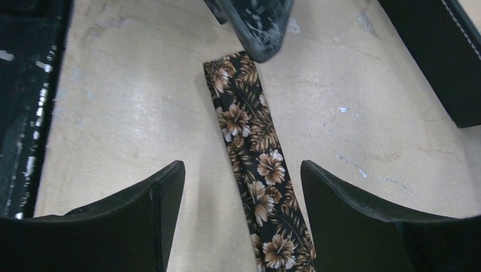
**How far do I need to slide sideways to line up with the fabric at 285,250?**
Right: 2.9cm.

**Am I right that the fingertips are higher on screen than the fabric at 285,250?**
Yes.

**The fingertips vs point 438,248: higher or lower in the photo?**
Higher.

